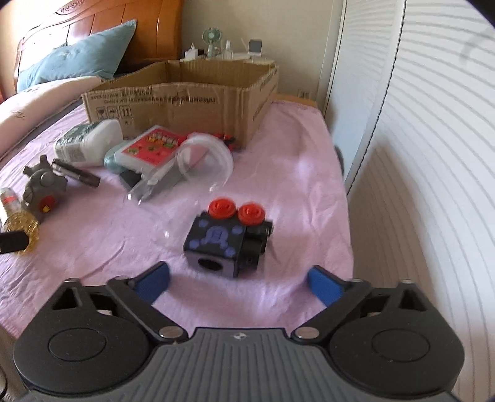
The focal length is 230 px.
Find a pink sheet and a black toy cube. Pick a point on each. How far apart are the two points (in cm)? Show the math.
Pink sheet: pixel (96, 237), depth ≈ 16.8 cm
Black toy cube: pixel (224, 247), depth ≈ 13.7 cm
Difference in the image plane ≈ 11.2 cm
Depth difference = 16.8 − 13.7 = 3.1 cm
Total distance = √(difference in the image plane² + depth difference²) = √(11.2² + 3.1²) = 11.6 cm
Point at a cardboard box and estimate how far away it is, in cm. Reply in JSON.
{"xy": [212, 96], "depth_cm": 22.0}
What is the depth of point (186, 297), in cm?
14.0
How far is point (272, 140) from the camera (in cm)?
28.9
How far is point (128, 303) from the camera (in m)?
0.068
